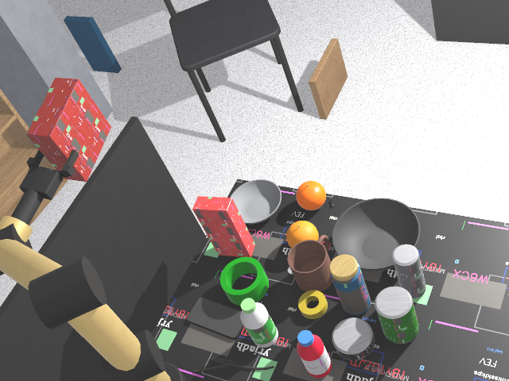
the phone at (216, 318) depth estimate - 1.67 meters
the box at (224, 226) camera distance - 1.68 meters
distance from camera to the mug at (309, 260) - 1.70 meters
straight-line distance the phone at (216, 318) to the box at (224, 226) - 0.21 meters
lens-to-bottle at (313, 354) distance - 1.44 meters
